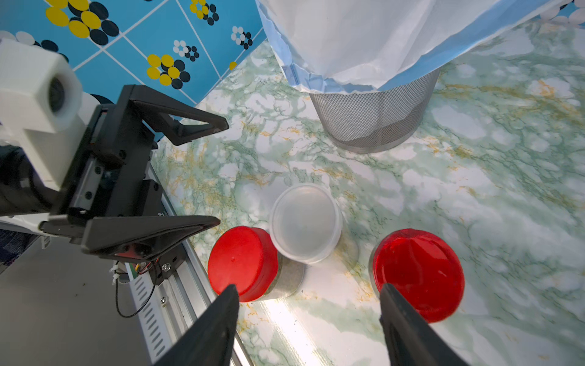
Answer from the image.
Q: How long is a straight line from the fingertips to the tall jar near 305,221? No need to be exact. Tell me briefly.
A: Roughly 0.06 m.
